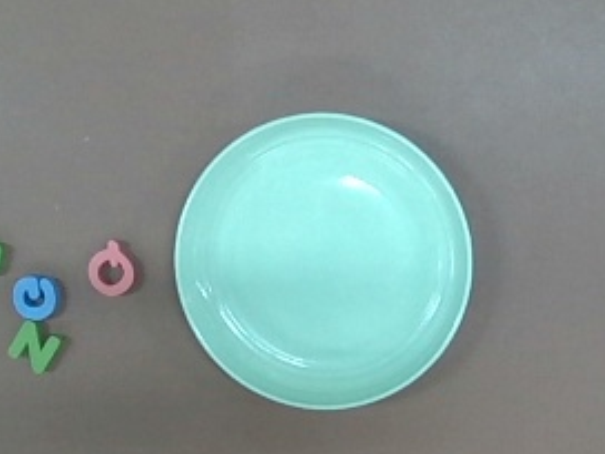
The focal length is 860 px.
**Question:** In the real world, how wide is the mint green plate, in centimeters?
**Answer:** 20 centimeters.

